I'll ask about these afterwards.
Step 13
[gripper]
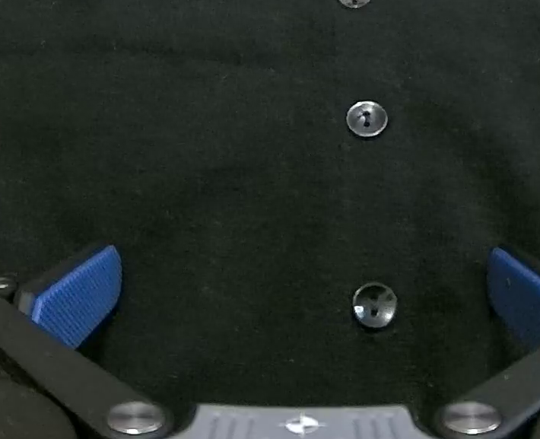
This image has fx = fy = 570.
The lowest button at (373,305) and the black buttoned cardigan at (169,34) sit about 4.5 in from each other.
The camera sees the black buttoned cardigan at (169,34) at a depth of 7.4 in.
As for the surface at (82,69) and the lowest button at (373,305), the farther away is the surface at (82,69).
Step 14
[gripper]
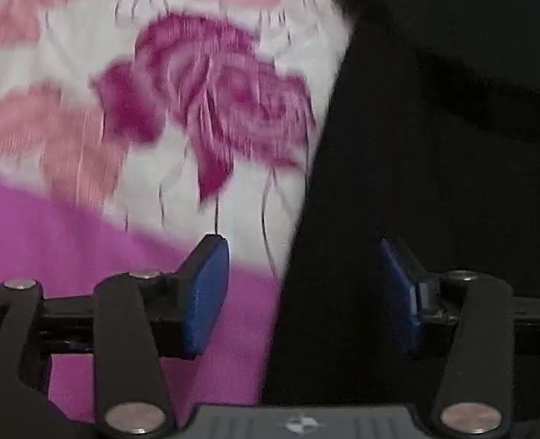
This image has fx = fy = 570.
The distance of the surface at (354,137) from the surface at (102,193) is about 3.8 in.
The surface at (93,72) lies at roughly 8.8 in from the camera.
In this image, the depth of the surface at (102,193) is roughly 7.6 in.
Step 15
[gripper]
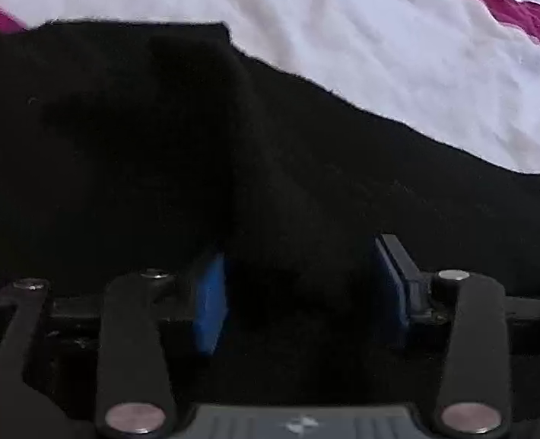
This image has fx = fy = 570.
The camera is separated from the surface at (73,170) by 6.5 in.
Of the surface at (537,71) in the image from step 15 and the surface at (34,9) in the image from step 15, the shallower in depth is the surface at (34,9) in the image from step 15.
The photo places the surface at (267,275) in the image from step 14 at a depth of 7.2 in.
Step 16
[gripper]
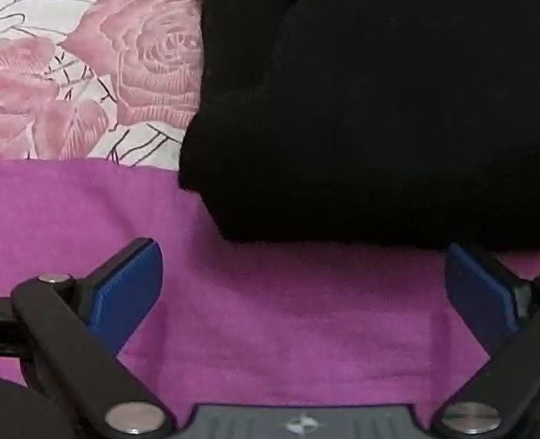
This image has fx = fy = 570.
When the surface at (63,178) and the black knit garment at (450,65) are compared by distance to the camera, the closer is the black knit garment at (450,65).
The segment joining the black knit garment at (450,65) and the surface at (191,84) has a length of 4.2 in.
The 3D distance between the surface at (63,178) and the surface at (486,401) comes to 6.7 in.
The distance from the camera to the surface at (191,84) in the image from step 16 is 8.7 in.
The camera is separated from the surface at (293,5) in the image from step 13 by 7.6 in.
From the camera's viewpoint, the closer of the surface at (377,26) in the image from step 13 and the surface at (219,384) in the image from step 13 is the surface at (219,384) in the image from step 13.
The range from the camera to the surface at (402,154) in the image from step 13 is 6.5 in.
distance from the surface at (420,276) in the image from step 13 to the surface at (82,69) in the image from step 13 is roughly 5.0 in
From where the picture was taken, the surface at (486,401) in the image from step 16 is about 2.6 in away.
